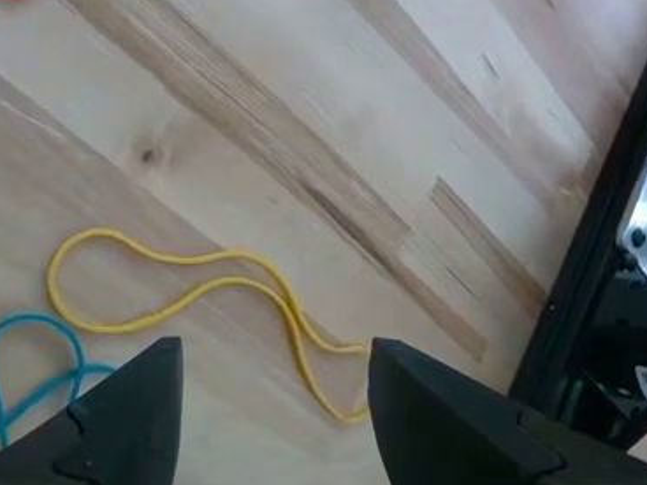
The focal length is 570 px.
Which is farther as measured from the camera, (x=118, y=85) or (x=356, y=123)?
(x=356, y=123)

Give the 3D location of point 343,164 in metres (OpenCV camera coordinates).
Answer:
(0.007, -0.031, 0.232)

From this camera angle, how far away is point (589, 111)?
0.336m

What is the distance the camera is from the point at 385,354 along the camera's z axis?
101 mm

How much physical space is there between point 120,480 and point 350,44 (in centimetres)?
20.6

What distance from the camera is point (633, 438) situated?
0.260 m

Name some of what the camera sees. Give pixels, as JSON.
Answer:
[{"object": "blue band", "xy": [25, 369]}, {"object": "yellow band", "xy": [199, 282]}]

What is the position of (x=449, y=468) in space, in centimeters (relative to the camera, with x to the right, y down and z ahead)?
(1.7, 3.0, 7.9)

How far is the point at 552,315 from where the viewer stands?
0.303 m

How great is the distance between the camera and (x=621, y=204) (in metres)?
0.317

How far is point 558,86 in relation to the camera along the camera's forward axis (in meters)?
0.319

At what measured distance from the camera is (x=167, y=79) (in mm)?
187

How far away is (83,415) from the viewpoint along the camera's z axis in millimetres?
68

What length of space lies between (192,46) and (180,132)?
0.098ft

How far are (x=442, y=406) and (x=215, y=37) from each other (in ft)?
0.525

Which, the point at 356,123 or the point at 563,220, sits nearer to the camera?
the point at 356,123

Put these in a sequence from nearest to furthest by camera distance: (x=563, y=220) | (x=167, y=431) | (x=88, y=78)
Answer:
(x=167, y=431), (x=88, y=78), (x=563, y=220)

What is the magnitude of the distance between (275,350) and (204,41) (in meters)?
0.112
